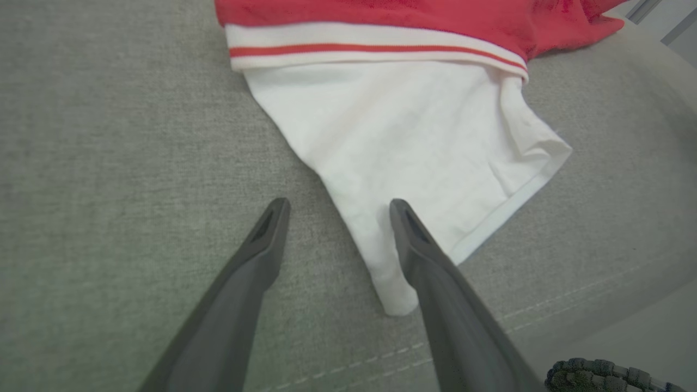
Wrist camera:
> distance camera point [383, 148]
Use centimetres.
11.7 centimetres
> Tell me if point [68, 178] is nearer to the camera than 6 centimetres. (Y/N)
N
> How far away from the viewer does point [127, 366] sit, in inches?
3.0 inches
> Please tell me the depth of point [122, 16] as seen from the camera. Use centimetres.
10.9 centimetres
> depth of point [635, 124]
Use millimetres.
181 millimetres
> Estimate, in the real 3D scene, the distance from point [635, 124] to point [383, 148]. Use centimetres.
20.3 centimetres
